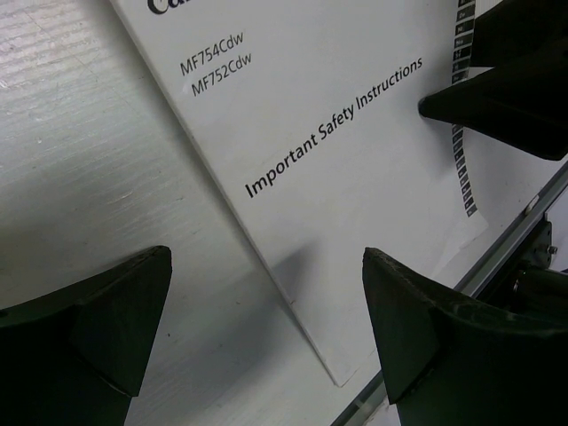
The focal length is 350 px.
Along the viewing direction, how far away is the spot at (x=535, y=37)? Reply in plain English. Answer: In camera coordinates, the spot at (x=535, y=37) has a depth of 8.0in.
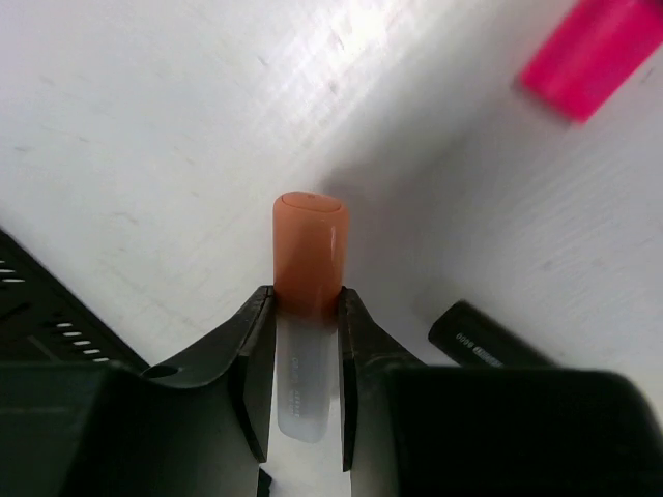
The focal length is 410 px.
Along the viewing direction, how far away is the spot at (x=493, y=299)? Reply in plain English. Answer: In camera coordinates, the spot at (x=493, y=299) has a depth of 6.6in.
